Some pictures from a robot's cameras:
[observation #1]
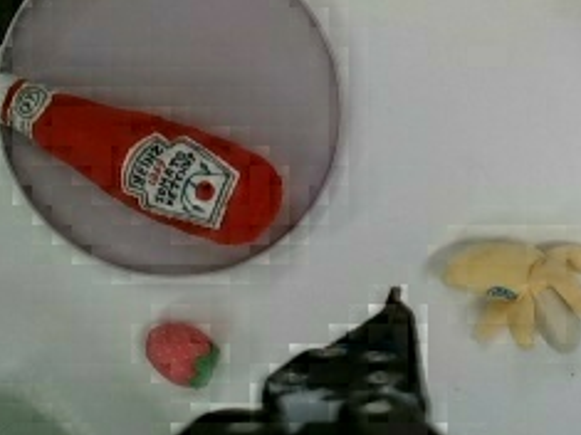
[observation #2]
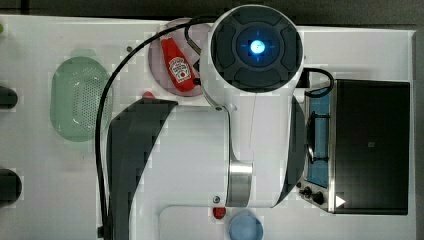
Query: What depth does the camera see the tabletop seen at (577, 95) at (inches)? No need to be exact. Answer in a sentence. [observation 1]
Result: That's 22 inches.
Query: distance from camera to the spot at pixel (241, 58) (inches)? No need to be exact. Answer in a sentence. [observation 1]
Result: The depth is 22 inches.
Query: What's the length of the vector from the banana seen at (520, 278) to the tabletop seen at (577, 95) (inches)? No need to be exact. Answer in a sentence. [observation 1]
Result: That's roughly 6 inches.
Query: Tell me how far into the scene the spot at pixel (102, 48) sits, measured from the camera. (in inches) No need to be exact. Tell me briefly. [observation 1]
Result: About 23 inches from the camera.
